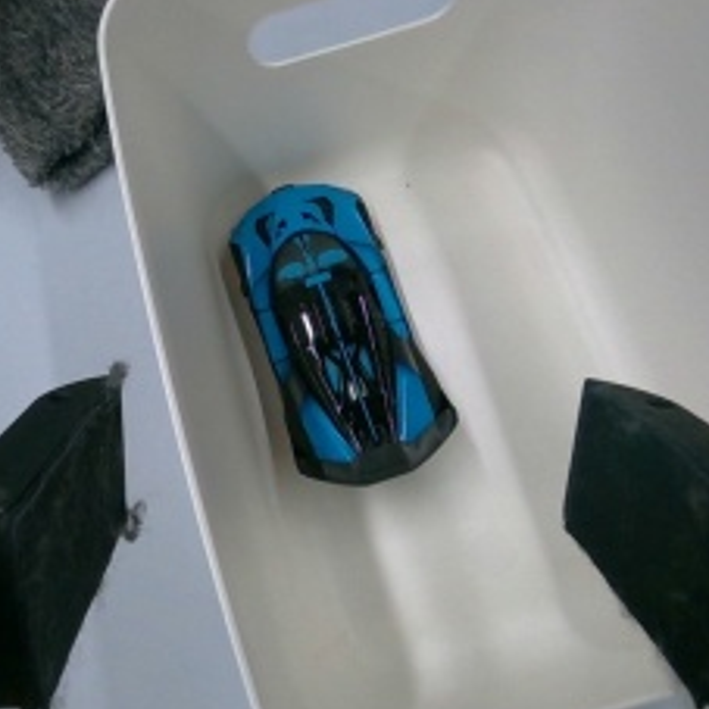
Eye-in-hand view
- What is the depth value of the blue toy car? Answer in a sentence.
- I'd estimate 29.1 centimetres.
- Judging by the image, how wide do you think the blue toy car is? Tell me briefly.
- Approximately 6.3 centimetres.
